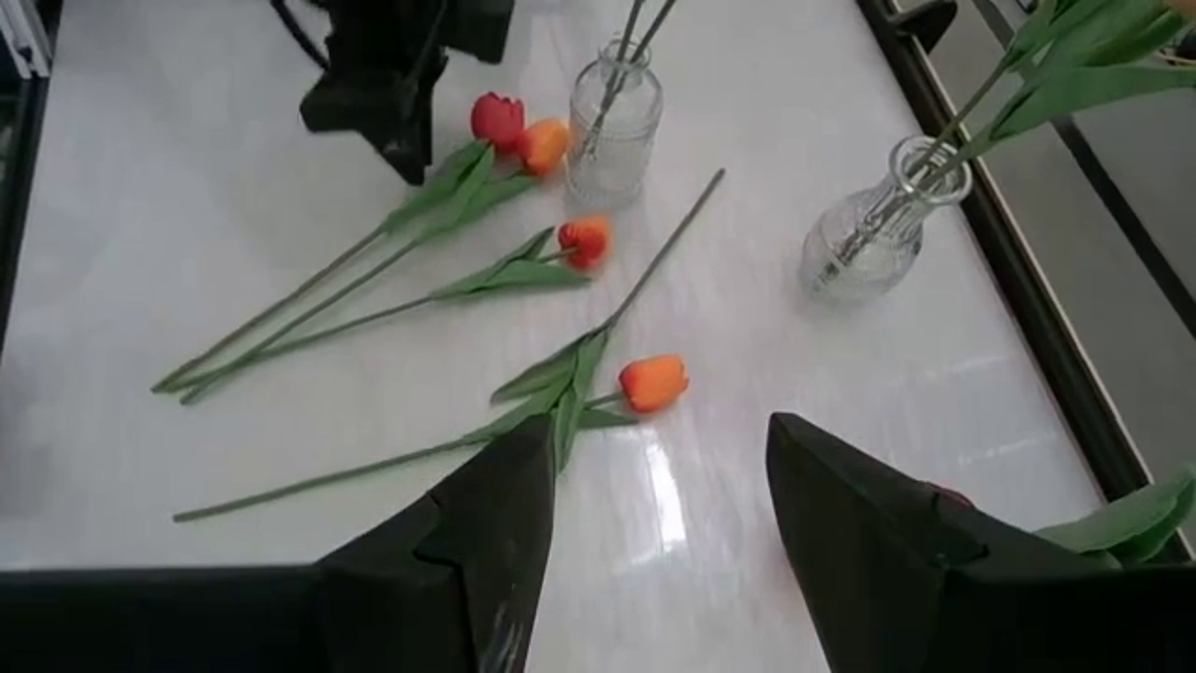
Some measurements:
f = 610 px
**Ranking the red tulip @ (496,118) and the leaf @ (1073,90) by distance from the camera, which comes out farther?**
red tulip

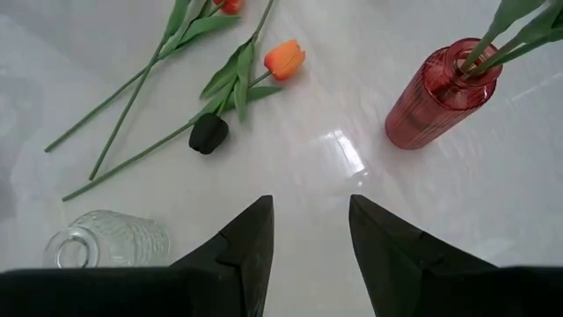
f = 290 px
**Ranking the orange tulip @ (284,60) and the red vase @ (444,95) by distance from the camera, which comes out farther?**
orange tulip

